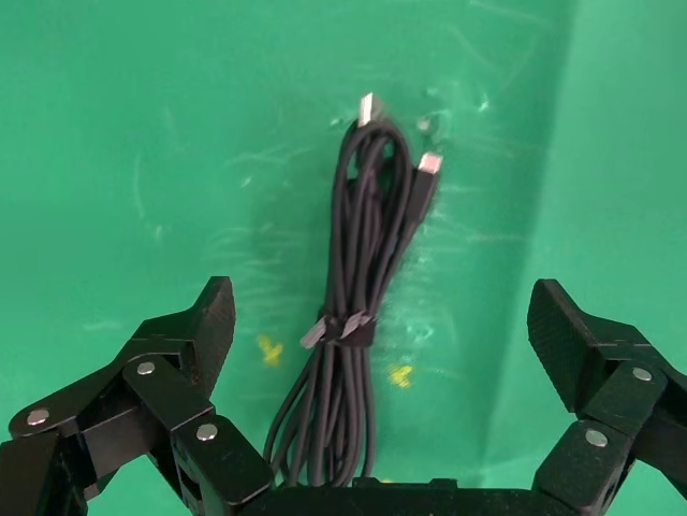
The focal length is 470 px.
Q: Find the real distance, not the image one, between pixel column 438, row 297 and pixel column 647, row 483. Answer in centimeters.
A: ~14 cm
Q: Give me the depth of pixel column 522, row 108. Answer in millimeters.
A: Roughly 196 mm.
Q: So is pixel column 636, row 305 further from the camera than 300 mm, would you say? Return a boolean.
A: false
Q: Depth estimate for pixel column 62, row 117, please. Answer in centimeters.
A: It's 22 cm away.
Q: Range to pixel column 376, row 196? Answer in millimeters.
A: Roughly 196 mm.
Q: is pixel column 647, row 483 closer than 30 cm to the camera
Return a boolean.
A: true
